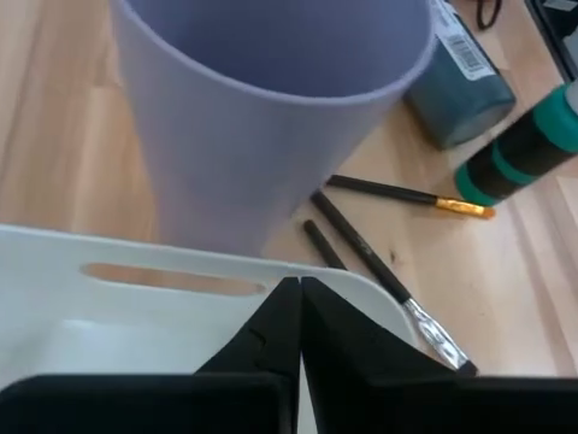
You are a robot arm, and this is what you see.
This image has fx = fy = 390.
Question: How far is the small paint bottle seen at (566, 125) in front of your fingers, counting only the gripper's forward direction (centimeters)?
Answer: 9.2

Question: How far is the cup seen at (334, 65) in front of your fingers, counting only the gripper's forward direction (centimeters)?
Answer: 3.7

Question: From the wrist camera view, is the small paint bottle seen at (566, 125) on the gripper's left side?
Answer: No.

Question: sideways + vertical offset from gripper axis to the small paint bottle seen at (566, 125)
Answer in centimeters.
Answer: right 13.0, up 3.5

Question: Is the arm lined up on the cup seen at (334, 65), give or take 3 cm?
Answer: No.

